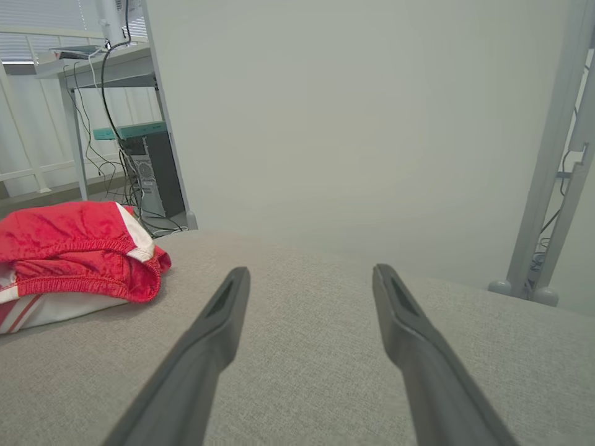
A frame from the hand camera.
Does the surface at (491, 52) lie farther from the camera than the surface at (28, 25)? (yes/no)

no

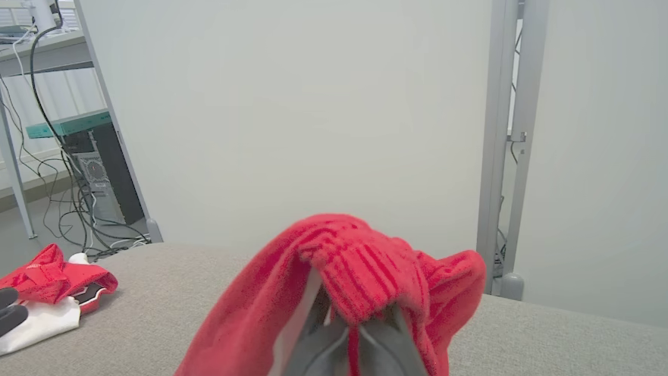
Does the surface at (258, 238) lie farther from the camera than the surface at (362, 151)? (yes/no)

yes

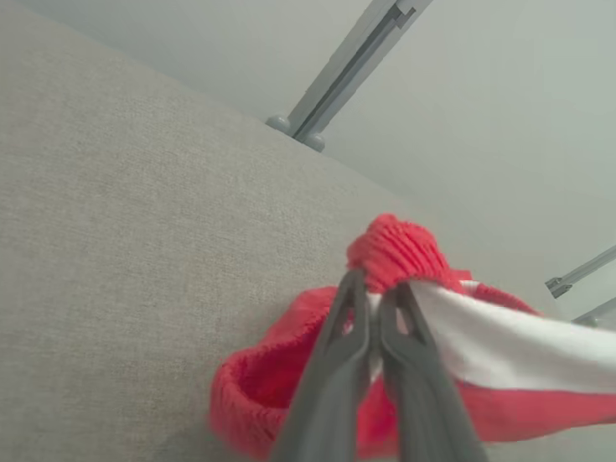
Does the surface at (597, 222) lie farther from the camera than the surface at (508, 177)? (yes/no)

yes

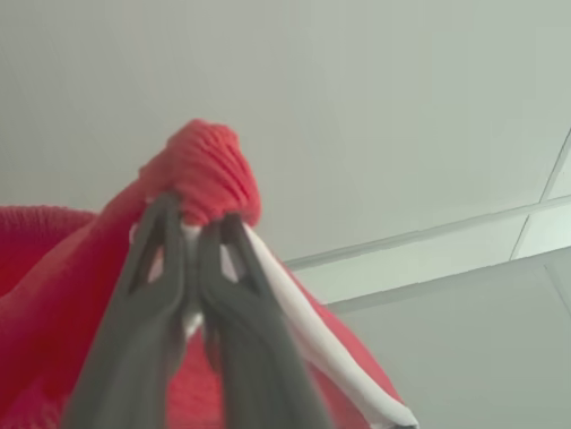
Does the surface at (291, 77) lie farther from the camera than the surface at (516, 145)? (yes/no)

no

